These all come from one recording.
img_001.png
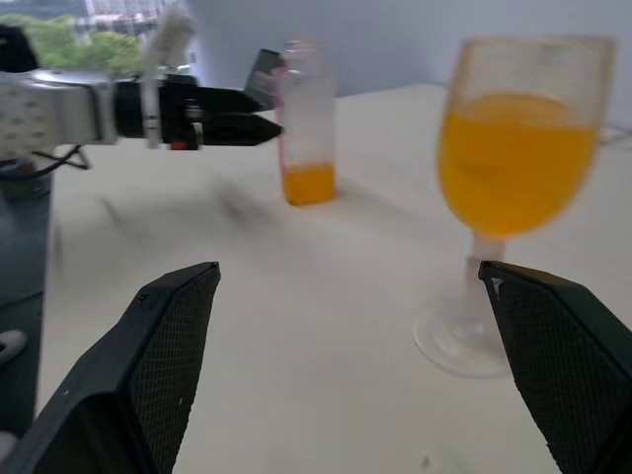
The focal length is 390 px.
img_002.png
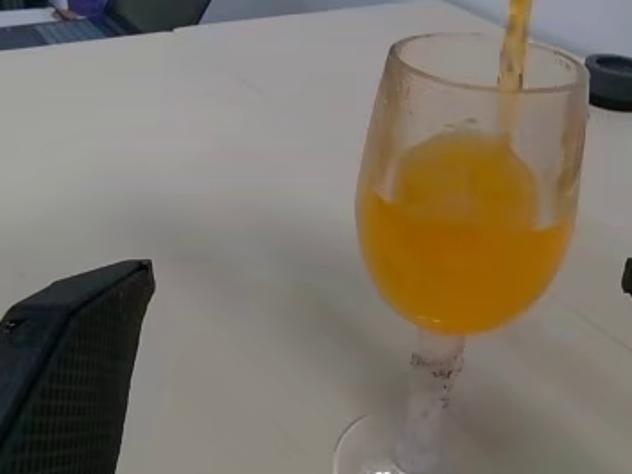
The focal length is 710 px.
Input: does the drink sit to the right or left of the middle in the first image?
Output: right
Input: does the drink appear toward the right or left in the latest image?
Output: right
